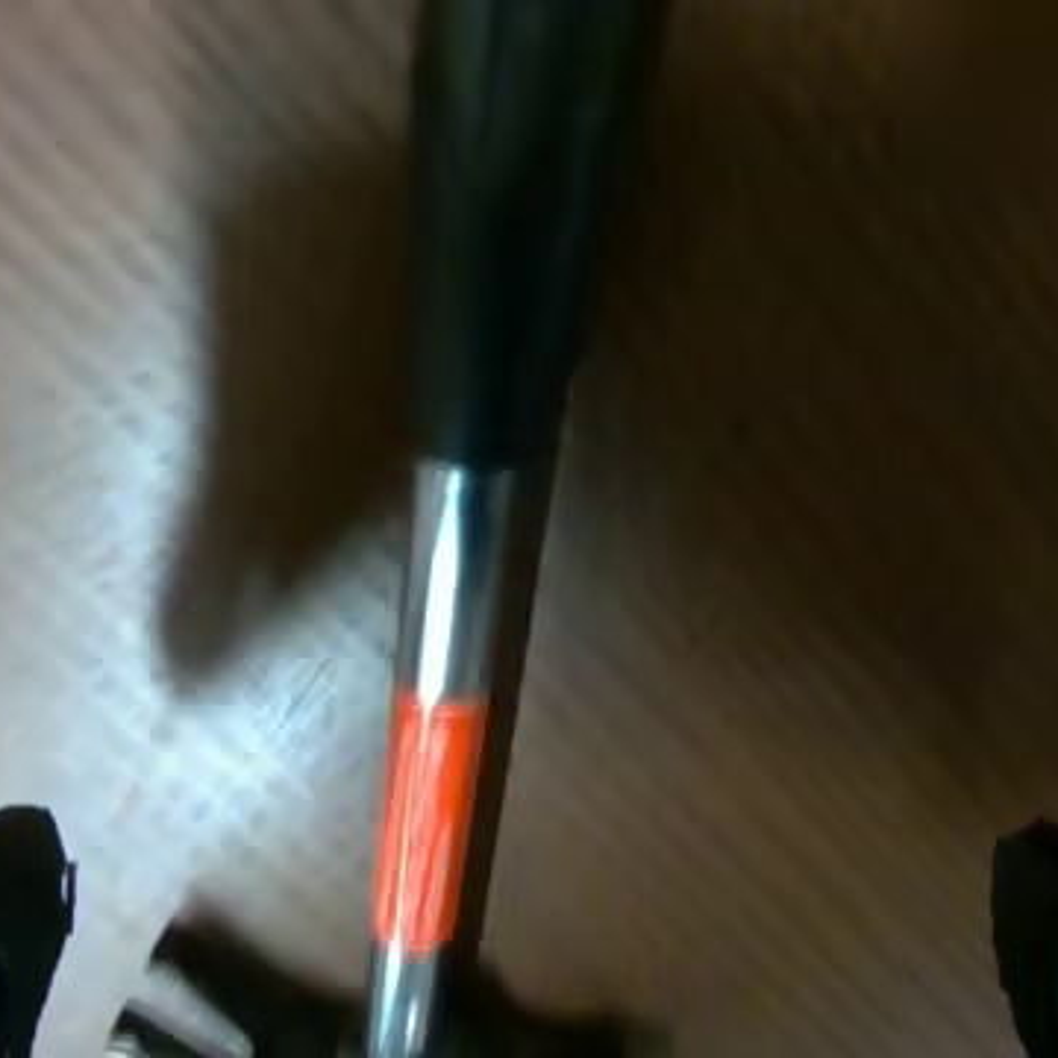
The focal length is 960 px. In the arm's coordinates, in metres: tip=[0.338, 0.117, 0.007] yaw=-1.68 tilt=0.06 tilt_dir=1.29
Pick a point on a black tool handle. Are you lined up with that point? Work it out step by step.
Black tool handle: pixel (530, 63)
Spot straight below the gripper: (534, 750)
Offset right in the image ≈ 0.000 m
Offset up in the image ≈ 0.072 m
Image right, in the arm's axes = (cos(yaw), sin(yaw)) = (cos(-1.68), sin(-1.68)) = (-0.109, -0.994)
Image up, in the arm's axes = (-sin(yaw), cos(yaw)) = (0.994, -0.109)
Move = offset right · image right + offset up · image up = 0.000 · (-0.109, -0.994) + 0.072 · (0.994, -0.109) = (0.072, -0.008) m
Target = tip + move = (0.338, 0.117) + (0.072, -0.008) = (0.410, 0.109) m
Distance to move = √(0.072² + (-0.008)²) = 0.072 m
Lined up (within 0.02 m)? 0.072 ≥ 0.02, so no
